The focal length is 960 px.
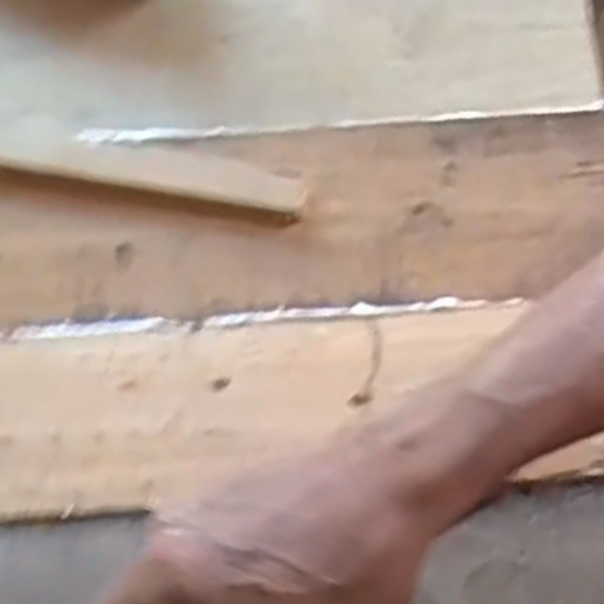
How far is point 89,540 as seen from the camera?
0.45 metres

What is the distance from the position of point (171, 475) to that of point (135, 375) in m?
0.06

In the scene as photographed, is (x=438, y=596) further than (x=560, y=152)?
No

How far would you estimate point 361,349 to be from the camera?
1.560ft

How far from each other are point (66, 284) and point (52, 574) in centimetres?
14.7

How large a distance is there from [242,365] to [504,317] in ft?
0.43

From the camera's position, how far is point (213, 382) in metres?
0.48

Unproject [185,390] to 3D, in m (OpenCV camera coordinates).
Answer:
(-0.057, 0.045, 0.480)

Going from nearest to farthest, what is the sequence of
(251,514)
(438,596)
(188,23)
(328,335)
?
(251,514), (438,596), (328,335), (188,23)

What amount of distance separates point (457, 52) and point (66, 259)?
0.769 feet

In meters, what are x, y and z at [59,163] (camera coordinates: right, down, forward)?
(-0.122, -0.067, 0.526)

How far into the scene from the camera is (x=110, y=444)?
473 millimetres

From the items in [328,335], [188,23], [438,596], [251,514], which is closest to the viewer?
[251,514]

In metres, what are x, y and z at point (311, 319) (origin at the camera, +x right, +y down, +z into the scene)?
(0.005, 0.010, 0.484)

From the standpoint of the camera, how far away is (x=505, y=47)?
0.54 meters

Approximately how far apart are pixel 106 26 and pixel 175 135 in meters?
0.08

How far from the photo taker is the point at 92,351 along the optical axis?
1.619 ft

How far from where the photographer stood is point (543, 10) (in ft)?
1.80

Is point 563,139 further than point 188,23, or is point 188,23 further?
point 188,23

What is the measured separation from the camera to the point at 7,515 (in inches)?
18.31

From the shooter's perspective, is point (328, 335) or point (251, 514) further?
point (328, 335)

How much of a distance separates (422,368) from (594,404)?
163 mm

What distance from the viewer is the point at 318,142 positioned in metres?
0.52
